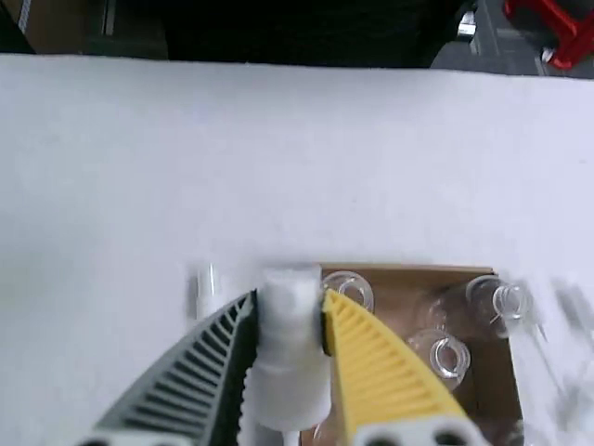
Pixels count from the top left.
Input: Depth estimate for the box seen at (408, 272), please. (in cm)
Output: 33.2 centimetres
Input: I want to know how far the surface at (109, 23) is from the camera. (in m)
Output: 1.250 metres
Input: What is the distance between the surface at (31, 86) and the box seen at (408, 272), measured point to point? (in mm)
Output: 377 millimetres
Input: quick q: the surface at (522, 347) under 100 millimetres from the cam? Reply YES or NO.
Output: NO
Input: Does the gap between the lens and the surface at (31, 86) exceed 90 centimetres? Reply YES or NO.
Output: NO
